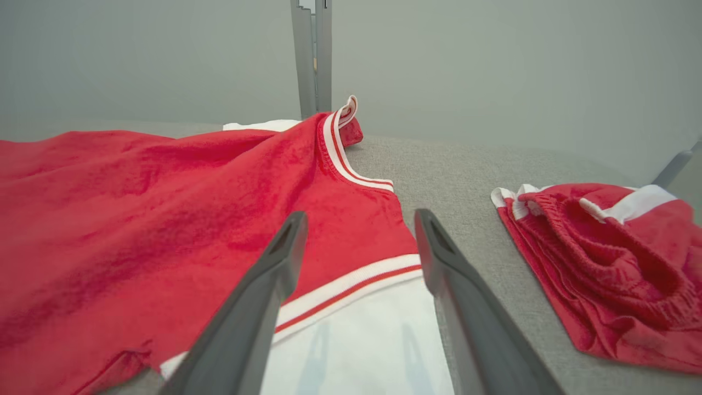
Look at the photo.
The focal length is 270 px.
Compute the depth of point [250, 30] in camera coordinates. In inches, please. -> 21.1 inches from the camera.
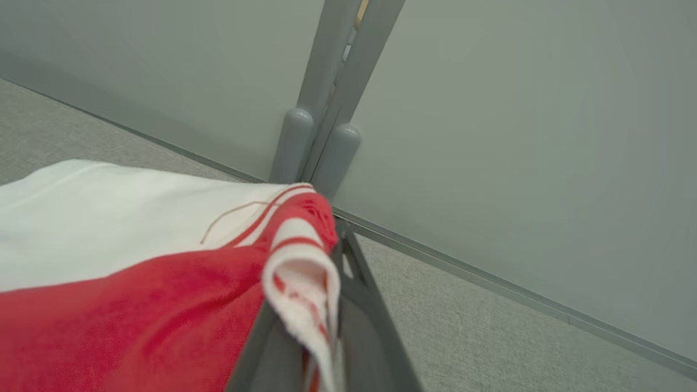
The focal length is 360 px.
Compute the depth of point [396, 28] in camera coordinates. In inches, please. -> 14.7 inches from the camera.
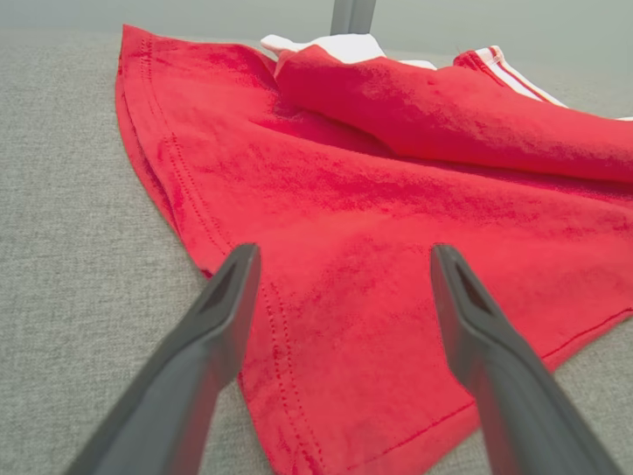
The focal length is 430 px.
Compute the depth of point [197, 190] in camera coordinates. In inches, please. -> 8.1 inches from the camera.
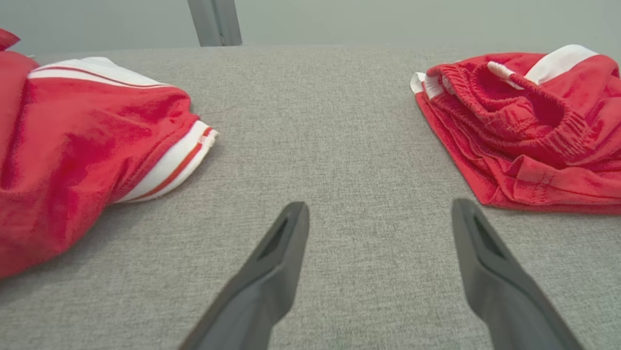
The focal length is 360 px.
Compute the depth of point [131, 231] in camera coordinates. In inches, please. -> 7.6 inches from the camera.
